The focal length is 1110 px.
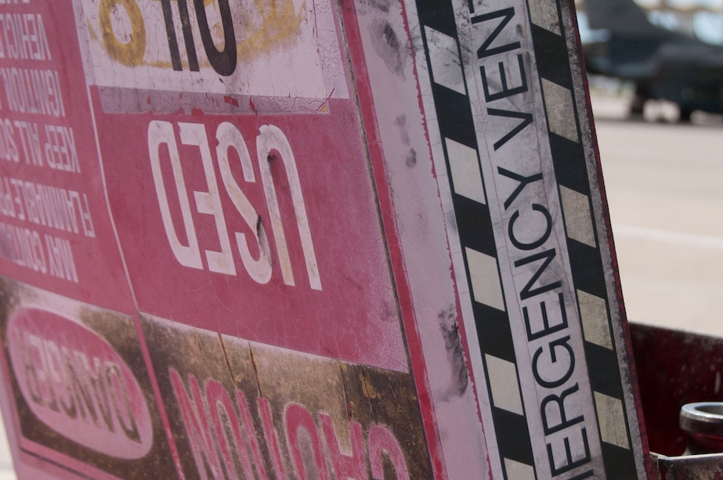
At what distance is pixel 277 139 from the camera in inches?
44.6

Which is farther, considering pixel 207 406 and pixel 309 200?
pixel 207 406

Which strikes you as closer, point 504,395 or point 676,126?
point 504,395

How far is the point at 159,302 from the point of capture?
1.41m

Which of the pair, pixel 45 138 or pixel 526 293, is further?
pixel 45 138

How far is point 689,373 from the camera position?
7.11 ft

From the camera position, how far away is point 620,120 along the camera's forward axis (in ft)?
102

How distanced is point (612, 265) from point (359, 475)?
351 mm

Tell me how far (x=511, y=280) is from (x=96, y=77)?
2.07 feet

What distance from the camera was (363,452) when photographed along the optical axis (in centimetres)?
116

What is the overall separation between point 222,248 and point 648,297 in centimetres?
565

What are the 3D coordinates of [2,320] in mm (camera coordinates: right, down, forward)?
(-555, 125, 1789)

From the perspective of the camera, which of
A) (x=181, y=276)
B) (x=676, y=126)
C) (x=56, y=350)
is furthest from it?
(x=676, y=126)

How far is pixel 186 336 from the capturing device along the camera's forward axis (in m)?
1.38

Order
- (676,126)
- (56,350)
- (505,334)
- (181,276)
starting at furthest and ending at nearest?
(676,126)
(56,350)
(181,276)
(505,334)

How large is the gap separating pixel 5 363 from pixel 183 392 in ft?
1.70

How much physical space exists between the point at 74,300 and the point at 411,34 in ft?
2.67

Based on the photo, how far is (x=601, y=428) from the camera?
1.09m

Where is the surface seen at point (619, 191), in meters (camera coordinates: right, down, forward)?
(2.84, -0.53, 12.03)

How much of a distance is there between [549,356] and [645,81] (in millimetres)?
31556

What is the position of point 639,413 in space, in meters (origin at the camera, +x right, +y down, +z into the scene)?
(0.28, 0.18, 1.12)

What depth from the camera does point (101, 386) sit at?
1.58 m

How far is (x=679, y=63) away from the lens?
30.3 metres
